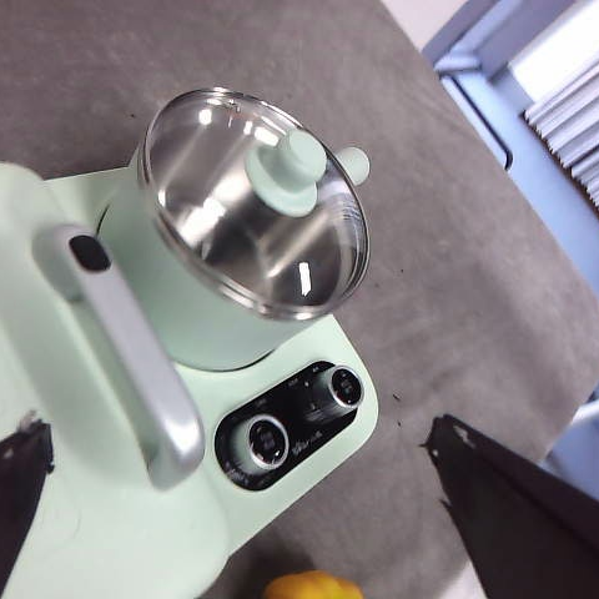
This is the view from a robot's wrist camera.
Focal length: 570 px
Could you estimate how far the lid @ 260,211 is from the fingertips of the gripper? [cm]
23 centimetres
